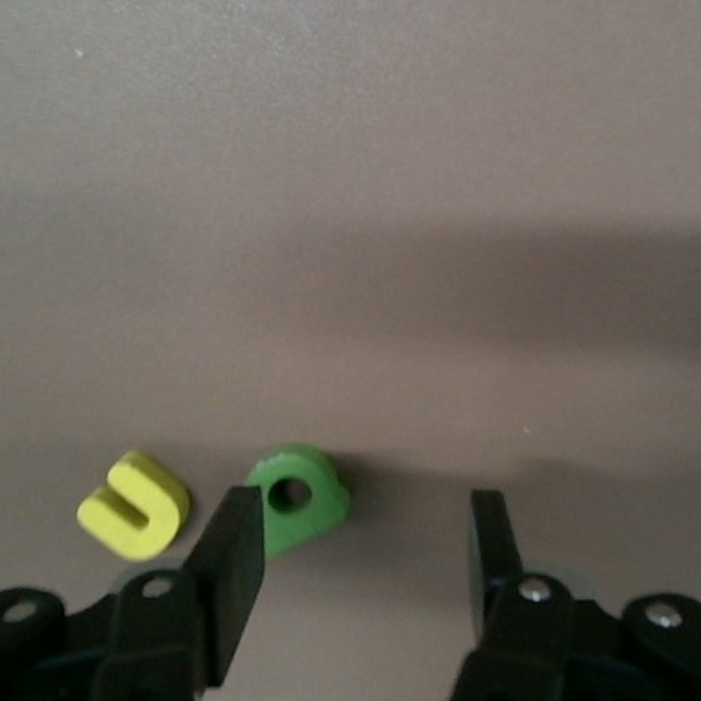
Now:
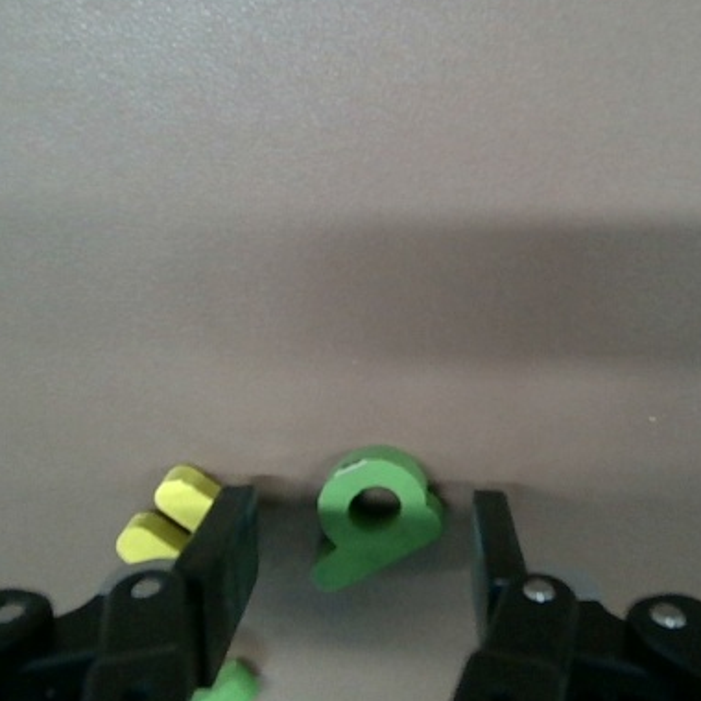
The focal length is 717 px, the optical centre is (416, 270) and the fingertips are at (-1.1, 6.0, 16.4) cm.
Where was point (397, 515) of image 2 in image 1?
[308, 501]
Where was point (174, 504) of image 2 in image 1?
[124, 483]
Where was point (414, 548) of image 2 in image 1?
[320, 530]
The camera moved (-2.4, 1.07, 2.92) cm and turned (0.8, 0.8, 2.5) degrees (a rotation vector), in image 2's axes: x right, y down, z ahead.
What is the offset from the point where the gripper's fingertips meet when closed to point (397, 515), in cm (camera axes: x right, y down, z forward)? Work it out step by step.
Match in image 1: (308, 501)
Lens distortion: small
Corrected for the turn = (308, 501) rotated by (-0.8, -0.8, -2.5) degrees = (308, 517)
Shift in x = 308 - 397 = -89 px
Pixels from centre = 308 - 416 = -108 px
Depth = (focal length * move right - pixels from centre * move ahead) / shift = (717 * (-2.4) - (-108) * 2.92) / (-89) = (-1720.8 - (-315.36)) / (-89) = -1405.44 / (-89) = 15.8 cm
Right of the camera = (x - centre x) * depth / focal length = (397 - 416) * 15.8 / 717 = -0.4 cm
Down from the camera = (y - centre y) * depth / focal length = (515 - 270) * 15.8 / 717 = 5.4 cm
Offset = (right, down, depth) - fingertips = (-0.4, 5.4, 15.8) - (-1.1, 6.0, 16.4) = (0.7, -0.6, -0.6) cm
Between the fingers? yes
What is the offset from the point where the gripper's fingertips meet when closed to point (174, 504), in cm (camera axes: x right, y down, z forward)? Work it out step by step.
Match in image 1: (124, 483)
Lens distortion: small
Corrected for the turn = (124, 483) rotated by (-0.8, -0.8, -2.5) degrees = (121, 508)
Shift in x = 121 - 174 = -53 px
Pixels from centre = 121 - 416 = -295 px
Depth = (focal length * move right - pixels from centre * move ahead) / shift = (717 * (-2.4) - (-295) * 2.92) / (-53) = (-1720.8 - (-861.4)) / (-53) = -859.4 / (-53) = 16.2 cm
Right of the camera = (x - centre x) * depth / focal length = (174 - 416) * 16.2 / 717 = -5.5 cm
Down from the camera = (y - centre y) * depth / focal length = (504 - 270) * 16.2 / 717 = 5.3 cm
Offset = (right, down, depth) - fingertips = (-5.5, 5.3, 16.2) - (-1.1, 6.0, 16.4) = (-4.4, -0.7, -0.2) cm
Between the fingers? maybe
